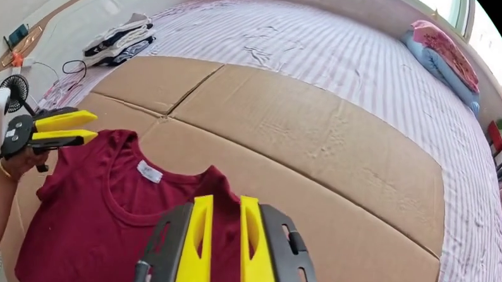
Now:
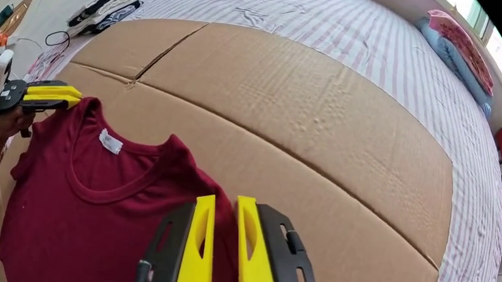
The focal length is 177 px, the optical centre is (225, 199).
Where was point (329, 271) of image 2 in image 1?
[346, 266]
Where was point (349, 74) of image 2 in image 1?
[346, 105]
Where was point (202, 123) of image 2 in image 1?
[233, 155]
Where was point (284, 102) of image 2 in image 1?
[297, 135]
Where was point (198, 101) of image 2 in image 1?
[227, 136]
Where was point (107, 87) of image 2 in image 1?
[138, 120]
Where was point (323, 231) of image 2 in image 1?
[337, 234]
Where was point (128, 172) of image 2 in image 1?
[170, 198]
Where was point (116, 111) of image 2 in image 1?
[152, 143]
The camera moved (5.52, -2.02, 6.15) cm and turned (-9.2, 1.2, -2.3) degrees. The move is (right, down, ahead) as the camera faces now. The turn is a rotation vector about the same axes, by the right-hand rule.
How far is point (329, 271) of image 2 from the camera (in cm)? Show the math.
In image 1: (346, 266)
Lens distortion: too large to triangulate
Estimated depth ≈ 22.0 cm
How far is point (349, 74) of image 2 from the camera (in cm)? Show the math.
In image 1: (346, 105)
Lens distortion: too large to triangulate
Estimated depth ≈ 29.1 cm
